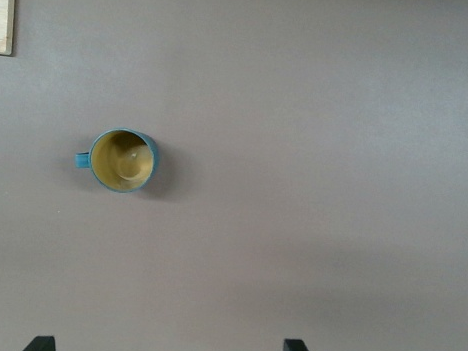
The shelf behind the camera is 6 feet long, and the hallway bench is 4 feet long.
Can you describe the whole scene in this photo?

The photo looks down on a mostly empty, plain greyish surface with a blue mug that is yellowish inside. A bit of a pale, wood-like object shows in the top left corner, and two dark tips poke in at the bottom edge.

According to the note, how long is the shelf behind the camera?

The shelf is 6 feet long.

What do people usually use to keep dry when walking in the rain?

An umbrella or a raincoat

what move, relative to the hand itself, reaches the cup near (121,161)
Round it.

10 centimetres left, then 8 centimetres up, then 43 centimetres forward

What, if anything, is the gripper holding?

The gripper is not holding anything.

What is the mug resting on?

The mug is resting on a plain greyish surface.

